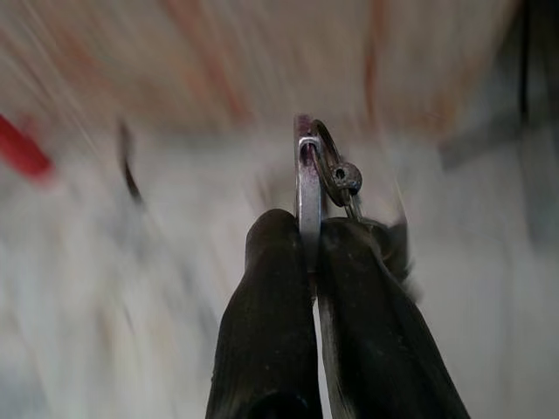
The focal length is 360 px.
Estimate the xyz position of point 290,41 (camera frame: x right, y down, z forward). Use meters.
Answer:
(0.011, -0.220, 0.458)

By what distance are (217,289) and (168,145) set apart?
0.431m

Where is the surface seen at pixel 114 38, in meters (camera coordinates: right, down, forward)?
(-0.237, -0.243, 0.495)

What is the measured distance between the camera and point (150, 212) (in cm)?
86.9

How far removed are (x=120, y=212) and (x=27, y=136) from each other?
0.956ft

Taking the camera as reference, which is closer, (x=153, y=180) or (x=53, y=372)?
(x=53, y=372)

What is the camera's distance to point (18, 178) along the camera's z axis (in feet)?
3.250

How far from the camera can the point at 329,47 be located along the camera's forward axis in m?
0.459

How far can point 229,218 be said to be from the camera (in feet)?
2.726

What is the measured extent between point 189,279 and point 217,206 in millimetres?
184

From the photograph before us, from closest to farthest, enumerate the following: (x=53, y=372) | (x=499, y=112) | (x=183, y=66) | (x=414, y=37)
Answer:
(x=414, y=37), (x=183, y=66), (x=53, y=372), (x=499, y=112)

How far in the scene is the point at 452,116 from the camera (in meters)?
0.526

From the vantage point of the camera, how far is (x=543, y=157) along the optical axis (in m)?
0.842

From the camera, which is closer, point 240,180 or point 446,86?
point 446,86

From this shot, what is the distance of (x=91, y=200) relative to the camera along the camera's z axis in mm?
913

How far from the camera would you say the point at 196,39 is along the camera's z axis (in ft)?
1.562

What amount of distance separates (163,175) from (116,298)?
0.321m

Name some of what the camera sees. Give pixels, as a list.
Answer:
- keys (320, 188)
